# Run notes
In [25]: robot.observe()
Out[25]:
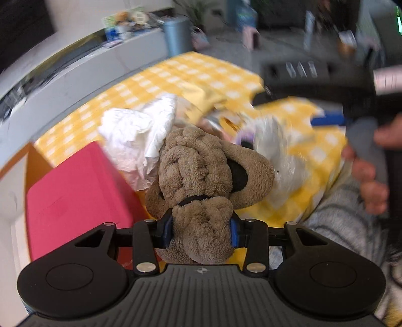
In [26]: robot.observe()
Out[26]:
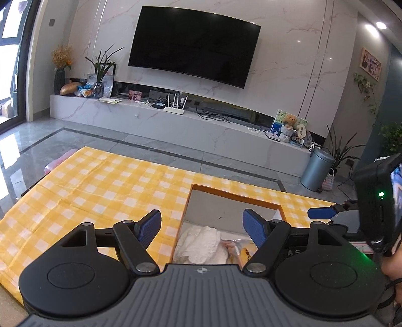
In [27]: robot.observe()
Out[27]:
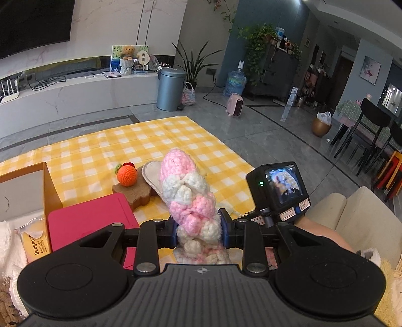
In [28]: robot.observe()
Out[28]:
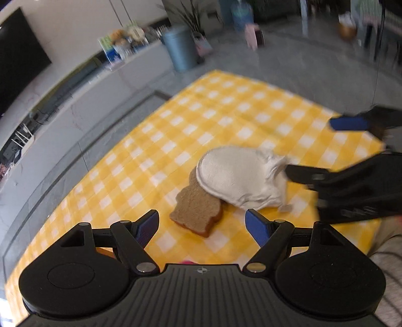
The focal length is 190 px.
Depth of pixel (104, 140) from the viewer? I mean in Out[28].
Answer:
46.1 inches
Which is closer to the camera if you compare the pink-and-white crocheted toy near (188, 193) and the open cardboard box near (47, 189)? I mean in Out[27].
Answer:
the pink-and-white crocheted toy
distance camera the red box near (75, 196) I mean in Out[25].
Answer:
5.3 inches
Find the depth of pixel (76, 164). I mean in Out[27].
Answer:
15.5 inches
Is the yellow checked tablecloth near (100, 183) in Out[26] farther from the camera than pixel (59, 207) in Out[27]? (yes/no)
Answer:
yes
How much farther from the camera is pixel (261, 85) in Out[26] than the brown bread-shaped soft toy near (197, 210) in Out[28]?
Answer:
55.1 inches
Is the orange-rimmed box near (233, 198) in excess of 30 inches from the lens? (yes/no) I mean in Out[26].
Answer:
no
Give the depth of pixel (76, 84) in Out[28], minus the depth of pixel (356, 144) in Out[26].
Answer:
-23.2 inches
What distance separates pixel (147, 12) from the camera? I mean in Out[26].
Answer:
50.4 inches
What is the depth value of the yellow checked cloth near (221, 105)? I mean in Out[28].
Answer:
16.4 inches
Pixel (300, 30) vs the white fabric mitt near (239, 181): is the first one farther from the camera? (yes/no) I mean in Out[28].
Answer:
yes
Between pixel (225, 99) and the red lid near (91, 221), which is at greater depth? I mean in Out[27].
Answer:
pixel (225, 99)
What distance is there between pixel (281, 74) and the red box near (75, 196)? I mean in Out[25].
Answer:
7.4 inches
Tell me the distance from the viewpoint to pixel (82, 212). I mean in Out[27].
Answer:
7.5 inches
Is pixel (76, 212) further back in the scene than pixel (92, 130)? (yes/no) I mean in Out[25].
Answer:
no
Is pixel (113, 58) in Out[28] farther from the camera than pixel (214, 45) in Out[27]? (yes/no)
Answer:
no
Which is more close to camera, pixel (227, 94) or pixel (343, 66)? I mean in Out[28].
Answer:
pixel (227, 94)
